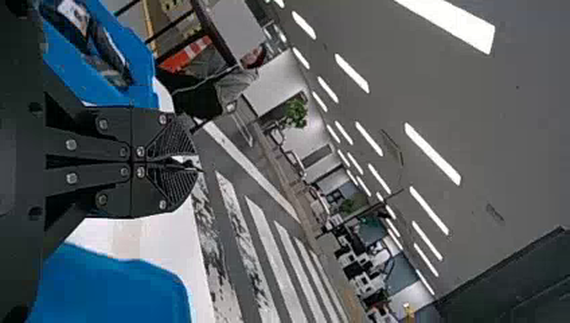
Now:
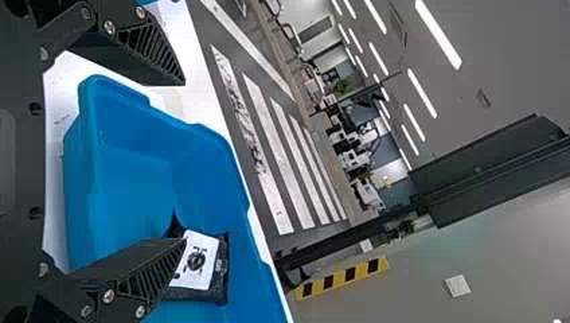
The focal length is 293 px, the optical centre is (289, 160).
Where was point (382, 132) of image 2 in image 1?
[394, 252]
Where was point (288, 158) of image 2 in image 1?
[294, 286]
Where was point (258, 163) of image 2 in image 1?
[260, 294]
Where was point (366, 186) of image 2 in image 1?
[385, 316]
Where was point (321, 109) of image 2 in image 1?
[328, 230]
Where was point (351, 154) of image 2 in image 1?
[364, 278]
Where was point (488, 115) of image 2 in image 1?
[506, 230]
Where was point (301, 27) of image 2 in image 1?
[304, 154]
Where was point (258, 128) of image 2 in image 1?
[261, 253]
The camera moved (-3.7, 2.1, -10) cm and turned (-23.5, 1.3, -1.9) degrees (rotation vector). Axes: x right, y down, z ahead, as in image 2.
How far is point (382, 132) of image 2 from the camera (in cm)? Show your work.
In image 1: (394, 252)
Lens distortion: small
Corrected for the turn = (394, 252) rotated by (23.5, -1.3, 1.9) degrees = (381, 132)
Parallax in x = 381 - 382 = -1 px, too small to triangulate
Depth by eye ≈ 983.5 cm
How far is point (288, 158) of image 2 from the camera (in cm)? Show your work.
In image 1: (294, 286)
Lens distortion: small
Corrected for the turn = (294, 286) rotated by (23.5, -1.3, 1.9) degrees = (285, 159)
Parallax in x = 285 - 288 = -3 px, too small to triangulate
Depth by eye ≈ 416.0 cm
